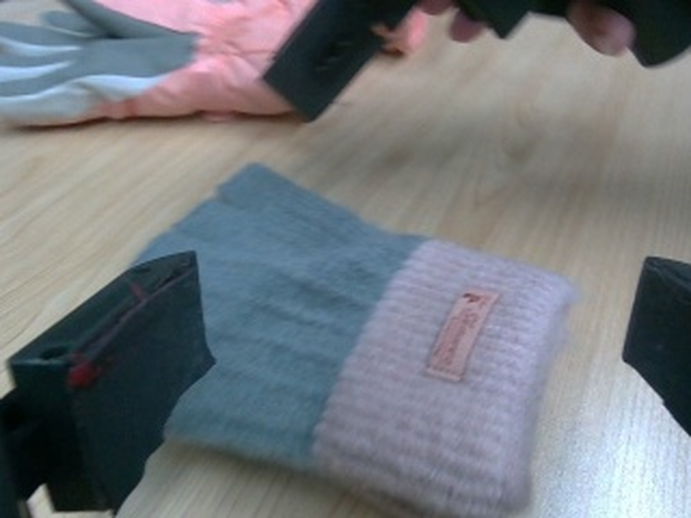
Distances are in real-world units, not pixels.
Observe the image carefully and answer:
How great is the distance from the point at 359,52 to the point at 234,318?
10.1 centimetres

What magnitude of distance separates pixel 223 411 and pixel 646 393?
5.49 inches

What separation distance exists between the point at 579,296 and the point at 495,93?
0.527 ft

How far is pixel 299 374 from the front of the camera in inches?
6.00

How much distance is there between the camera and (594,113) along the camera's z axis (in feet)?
0.880

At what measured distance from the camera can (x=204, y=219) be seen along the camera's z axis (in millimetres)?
207

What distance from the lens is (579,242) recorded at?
200 mm

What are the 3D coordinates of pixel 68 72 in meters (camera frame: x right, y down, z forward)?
(-0.153, -0.103, 0.267)

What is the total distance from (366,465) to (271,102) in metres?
0.198

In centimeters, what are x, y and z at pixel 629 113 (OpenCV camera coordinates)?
(16.8, -8.6, 26.7)

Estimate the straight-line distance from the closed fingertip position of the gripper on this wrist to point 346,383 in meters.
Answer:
0.043

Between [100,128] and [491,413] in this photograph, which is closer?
[491,413]

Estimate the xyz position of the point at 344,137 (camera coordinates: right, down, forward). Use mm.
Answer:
(0, -68, 263)

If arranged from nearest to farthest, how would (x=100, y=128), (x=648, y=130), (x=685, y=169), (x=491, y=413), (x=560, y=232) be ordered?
(x=491, y=413)
(x=560, y=232)
(x=685, y=169)
(x=648, y=130)
(x=100, y=128)

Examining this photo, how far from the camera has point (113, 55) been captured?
267mm

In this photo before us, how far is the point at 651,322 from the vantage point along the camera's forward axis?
85mm

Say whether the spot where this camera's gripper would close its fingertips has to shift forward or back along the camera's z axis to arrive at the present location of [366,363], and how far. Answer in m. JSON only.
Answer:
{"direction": "forward", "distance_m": 0.028}

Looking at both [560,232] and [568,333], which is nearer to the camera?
[568,333]

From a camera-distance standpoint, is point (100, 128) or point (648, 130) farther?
point (100, 128)

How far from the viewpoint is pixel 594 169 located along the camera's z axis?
233mm

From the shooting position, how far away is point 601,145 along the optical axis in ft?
0.808

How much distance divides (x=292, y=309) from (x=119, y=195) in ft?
0.410

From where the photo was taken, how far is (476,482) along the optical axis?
11.6 cm

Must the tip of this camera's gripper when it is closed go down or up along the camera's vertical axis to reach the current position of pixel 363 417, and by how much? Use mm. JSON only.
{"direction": "down", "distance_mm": 37}

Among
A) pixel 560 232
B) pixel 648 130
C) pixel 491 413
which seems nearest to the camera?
pixel 491 413

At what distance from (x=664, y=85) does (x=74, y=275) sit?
0.350 m

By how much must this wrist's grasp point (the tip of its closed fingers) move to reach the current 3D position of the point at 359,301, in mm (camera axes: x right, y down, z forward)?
(-11, 7, 55)
